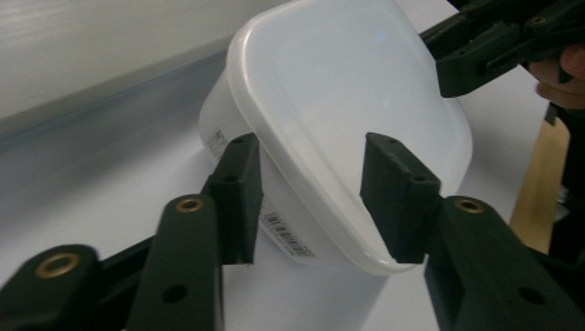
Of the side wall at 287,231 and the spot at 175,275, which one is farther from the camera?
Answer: the side wall at 287,231
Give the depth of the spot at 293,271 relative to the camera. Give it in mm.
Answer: approx. 156 mm
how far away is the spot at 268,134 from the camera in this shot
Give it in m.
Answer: approx. 0.101 m
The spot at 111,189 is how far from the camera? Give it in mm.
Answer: approx. 144 mm
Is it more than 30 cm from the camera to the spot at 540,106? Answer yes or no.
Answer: yes
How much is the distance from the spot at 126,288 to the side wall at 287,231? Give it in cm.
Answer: approx. 7.3 cm
